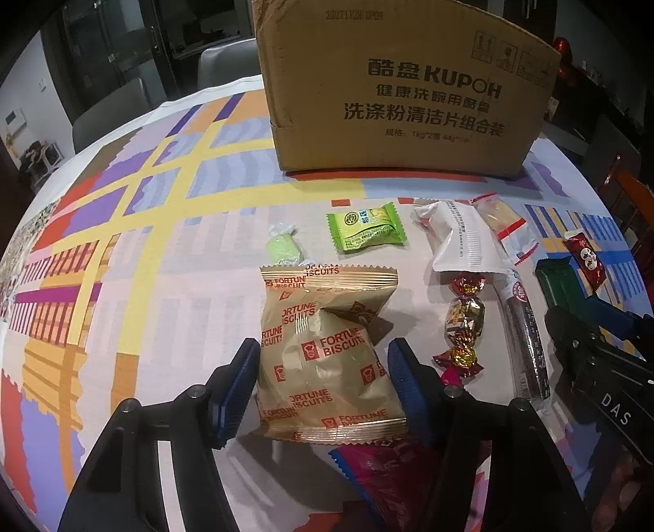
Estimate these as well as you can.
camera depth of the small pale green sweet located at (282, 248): 14.6 cm
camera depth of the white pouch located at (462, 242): 12.0 cm
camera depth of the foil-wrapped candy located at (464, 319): 10.9 cm
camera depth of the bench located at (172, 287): 14.9 cm
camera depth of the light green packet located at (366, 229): 14.8 cm
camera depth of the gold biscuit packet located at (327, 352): 8.9 cm
